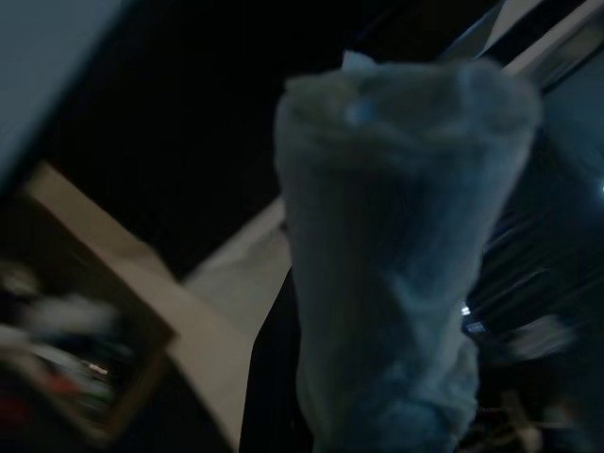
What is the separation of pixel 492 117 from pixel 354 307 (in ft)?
0.127

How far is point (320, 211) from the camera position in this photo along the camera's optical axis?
66 mm

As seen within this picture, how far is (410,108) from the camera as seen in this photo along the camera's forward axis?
61 millimetres

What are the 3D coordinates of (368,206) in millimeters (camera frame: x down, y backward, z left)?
(-3, -61, -10)

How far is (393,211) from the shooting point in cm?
6.0

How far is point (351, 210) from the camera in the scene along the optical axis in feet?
0.204

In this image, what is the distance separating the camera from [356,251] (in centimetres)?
6.5

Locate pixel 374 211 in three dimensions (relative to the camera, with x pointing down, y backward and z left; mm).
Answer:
(-2, -61, -11)

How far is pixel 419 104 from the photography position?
0.199 feet

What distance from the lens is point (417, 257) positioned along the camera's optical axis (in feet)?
0.210

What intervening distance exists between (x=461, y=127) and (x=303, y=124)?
0.080 ft

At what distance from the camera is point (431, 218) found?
0.063m

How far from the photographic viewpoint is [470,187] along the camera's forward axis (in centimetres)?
7.7

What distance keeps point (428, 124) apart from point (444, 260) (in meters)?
0.023

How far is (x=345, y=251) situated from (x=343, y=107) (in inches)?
0.93

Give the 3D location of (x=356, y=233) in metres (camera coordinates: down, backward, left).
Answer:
(0.001, -0.064, -0.009)
